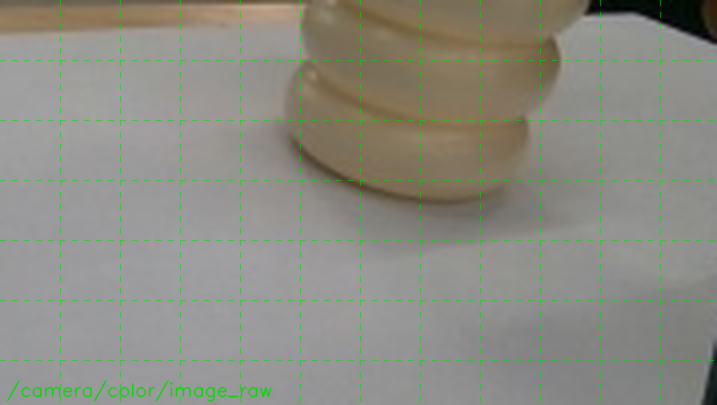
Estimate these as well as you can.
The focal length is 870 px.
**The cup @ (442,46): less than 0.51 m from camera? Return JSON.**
{"value": true}

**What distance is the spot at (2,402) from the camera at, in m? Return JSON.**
{"value_m": 0.204}

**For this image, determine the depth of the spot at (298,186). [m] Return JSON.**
{"value_m": 0.353}

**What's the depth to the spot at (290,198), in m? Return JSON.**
{"value_m": 0.342}

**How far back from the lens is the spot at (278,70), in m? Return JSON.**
{"value_m": 0.469}

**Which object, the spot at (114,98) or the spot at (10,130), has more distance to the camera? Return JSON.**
{"value": "spot at (114,98)"}

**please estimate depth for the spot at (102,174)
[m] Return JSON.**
{"value_m": 0.322}

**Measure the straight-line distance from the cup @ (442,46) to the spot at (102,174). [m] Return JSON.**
{"value_m": 0.134}

